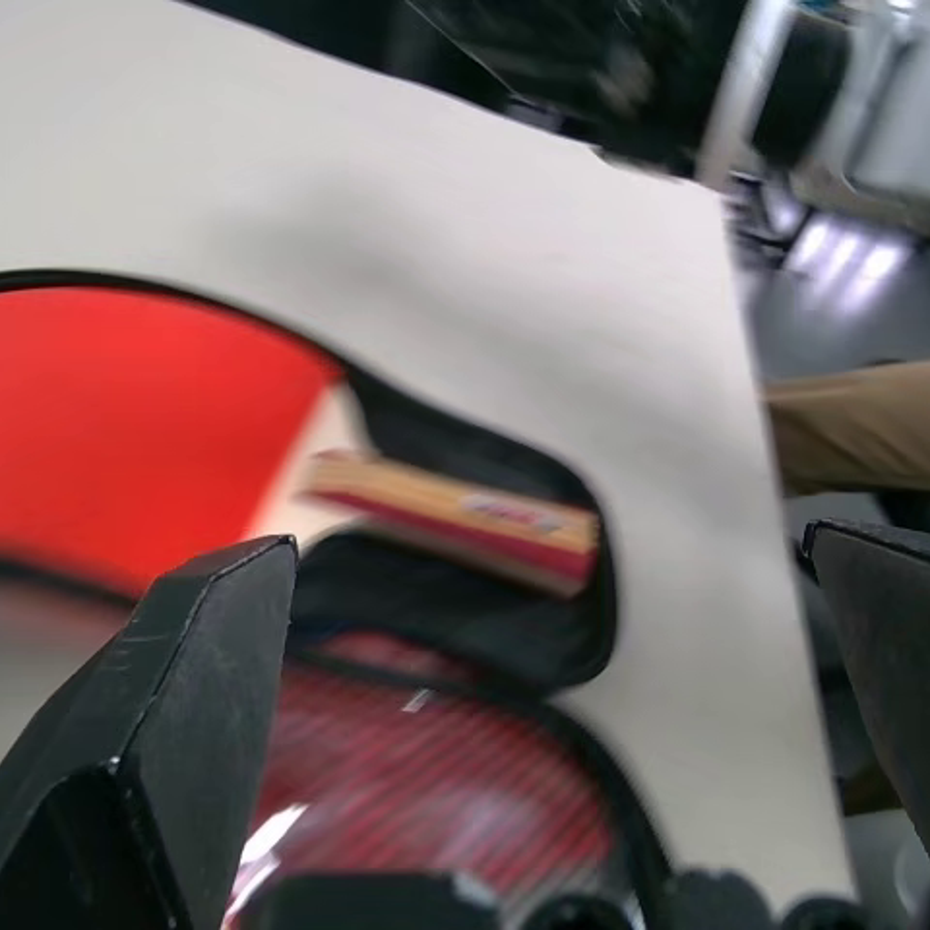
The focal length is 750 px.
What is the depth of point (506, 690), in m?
0.220
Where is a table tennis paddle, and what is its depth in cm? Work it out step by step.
Position in the image: (332, 485)
Endpoints: (287, 454), (550, 592)
Size in the image = sqrt((550 - 287)^2 + (592 - 454)^2) = 297 px
Real size: about 10.0 cm
Distance from the camera = focal length * real size / size in the image = 750 * 10.0 / 297 = 25.3 cm
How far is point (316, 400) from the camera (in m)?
0.277
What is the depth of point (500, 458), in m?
0.289
